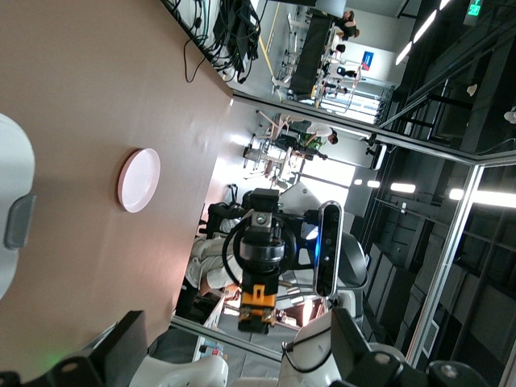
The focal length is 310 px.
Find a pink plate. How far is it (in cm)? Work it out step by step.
Pixel: (139, 179)
Endpoints: (128, 211), (149, 148)
Size in pixels = √((149 − 128)² + (211 − 148)²) = 66 px
True size ≈ 18.4 cm
Distance from the camera = focal length × true size ÷ size in pixels = 310 × 18.4 ÷ 66 = 86.4 cm
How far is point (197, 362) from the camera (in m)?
0.96
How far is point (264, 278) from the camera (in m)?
0.33
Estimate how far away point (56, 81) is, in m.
0.53
